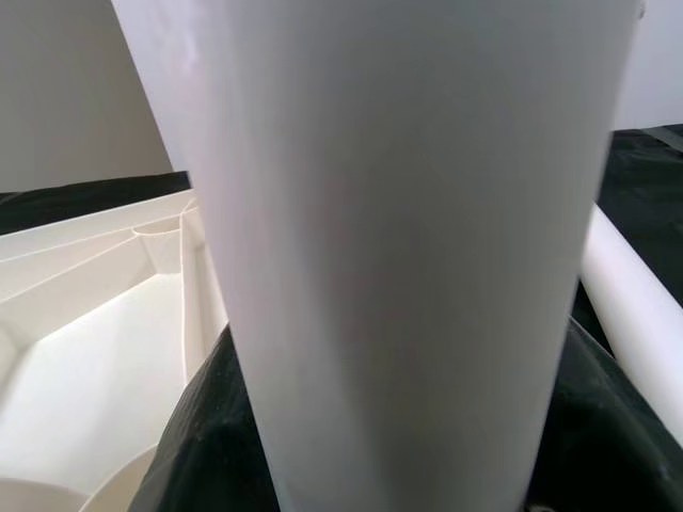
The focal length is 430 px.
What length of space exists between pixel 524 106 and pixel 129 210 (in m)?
0.340

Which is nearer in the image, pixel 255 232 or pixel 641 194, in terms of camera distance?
pixel 255 232

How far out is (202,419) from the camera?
5.9cm

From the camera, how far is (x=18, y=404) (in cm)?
22.0

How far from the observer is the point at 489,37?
0.039 meters

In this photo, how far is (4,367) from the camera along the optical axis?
0.807ft

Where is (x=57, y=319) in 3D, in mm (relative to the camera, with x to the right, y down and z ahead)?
(-184, 44, 277)

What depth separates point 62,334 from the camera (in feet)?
0.892

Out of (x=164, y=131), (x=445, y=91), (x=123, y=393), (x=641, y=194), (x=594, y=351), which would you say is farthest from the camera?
(x=164, y=131)

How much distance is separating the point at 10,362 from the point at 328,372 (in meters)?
0.279

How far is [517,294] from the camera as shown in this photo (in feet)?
0.167

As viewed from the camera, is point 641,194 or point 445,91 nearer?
point 445,91

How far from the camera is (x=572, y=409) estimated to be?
60 mm

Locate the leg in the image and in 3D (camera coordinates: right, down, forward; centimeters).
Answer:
(396, 245), at (0.6, -0.1, 4.6)

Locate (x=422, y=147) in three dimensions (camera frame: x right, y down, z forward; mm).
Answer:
(8, -10, 42)

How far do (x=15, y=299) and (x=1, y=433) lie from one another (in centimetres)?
10.2

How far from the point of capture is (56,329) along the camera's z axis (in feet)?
0.905
